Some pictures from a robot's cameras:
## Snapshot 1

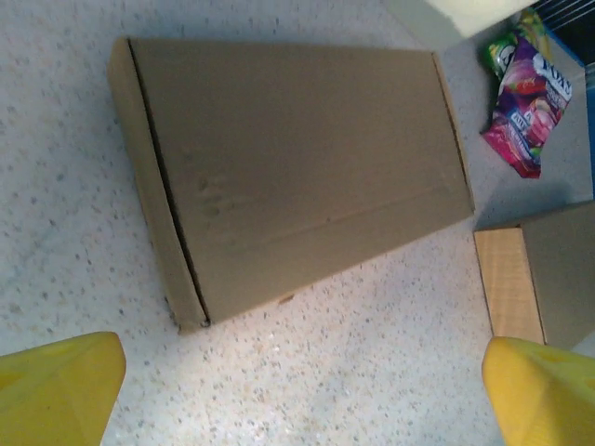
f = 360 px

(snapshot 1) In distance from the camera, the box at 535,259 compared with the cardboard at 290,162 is farther.
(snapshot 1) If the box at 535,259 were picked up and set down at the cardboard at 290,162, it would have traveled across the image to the left.
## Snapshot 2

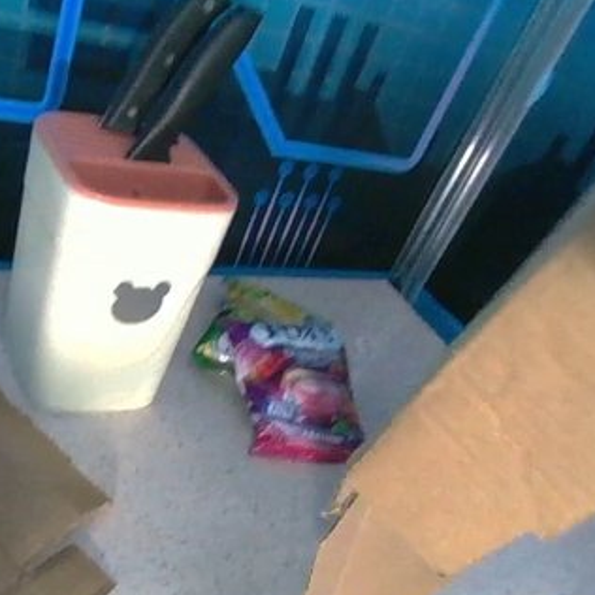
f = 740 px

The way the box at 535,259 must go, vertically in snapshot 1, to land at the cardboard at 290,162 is up.
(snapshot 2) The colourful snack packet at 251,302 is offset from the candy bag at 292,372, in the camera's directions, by 0.032 meters to the left, 0.071 meters up and 0.090 meters forward.
